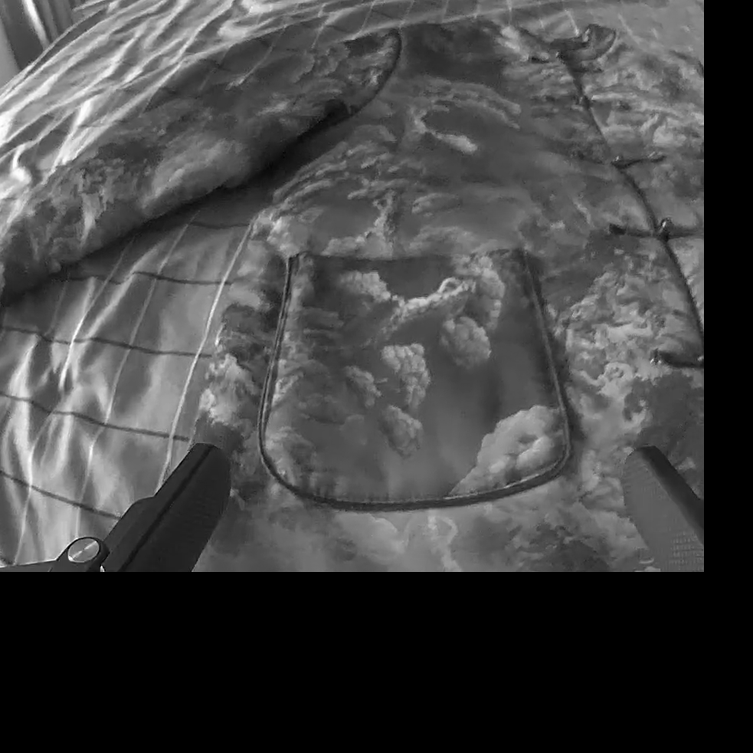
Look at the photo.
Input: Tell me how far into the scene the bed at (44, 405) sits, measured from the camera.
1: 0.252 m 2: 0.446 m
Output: 1
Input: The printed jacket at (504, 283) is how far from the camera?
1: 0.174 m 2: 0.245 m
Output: 2
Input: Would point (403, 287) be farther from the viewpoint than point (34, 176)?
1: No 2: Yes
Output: 1
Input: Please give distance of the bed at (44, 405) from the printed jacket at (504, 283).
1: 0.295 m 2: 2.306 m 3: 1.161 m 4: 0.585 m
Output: 1
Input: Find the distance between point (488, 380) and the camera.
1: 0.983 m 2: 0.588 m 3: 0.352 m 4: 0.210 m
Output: 4
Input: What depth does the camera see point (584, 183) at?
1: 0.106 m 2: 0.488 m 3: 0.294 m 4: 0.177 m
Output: 3
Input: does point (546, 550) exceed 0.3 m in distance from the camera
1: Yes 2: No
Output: 2
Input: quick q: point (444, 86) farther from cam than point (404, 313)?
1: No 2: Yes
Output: 2
